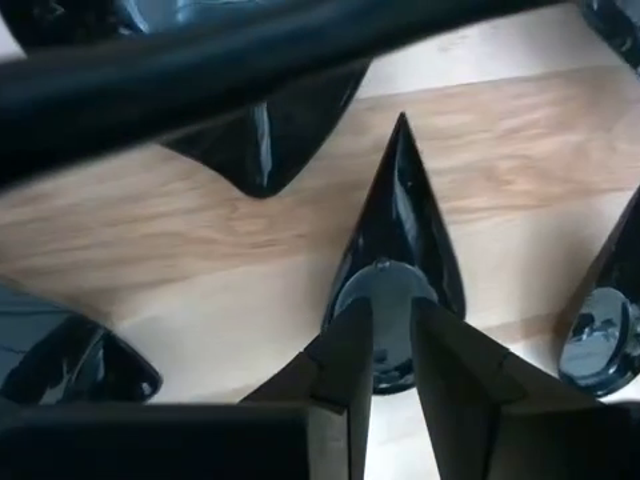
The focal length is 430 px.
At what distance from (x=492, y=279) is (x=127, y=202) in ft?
0.404

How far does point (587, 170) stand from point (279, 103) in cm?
11.4

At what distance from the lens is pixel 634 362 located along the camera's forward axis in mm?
159

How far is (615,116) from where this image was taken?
5.57 inches

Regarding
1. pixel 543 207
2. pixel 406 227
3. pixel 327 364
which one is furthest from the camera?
pixel 543 207

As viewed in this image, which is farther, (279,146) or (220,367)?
(220,367)

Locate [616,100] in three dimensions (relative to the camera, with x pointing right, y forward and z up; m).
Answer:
(0.102, 0.140, 0.048)

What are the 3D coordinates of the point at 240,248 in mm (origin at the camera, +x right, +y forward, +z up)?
(-24, 137, -3)

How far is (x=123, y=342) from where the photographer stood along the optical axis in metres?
0.133

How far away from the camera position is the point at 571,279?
15.8 cm

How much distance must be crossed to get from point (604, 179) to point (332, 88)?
0.111m

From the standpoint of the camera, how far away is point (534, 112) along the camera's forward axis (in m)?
0.137

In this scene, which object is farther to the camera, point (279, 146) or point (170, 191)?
point (170, 191)

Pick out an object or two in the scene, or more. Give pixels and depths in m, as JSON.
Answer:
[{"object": "teardrop plate", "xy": [391, 212], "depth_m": 0.126}]

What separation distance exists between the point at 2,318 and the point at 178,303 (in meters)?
0.044

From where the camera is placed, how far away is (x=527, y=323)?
0.161 metres

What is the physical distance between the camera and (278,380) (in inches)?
2.57

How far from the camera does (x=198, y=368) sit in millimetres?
147
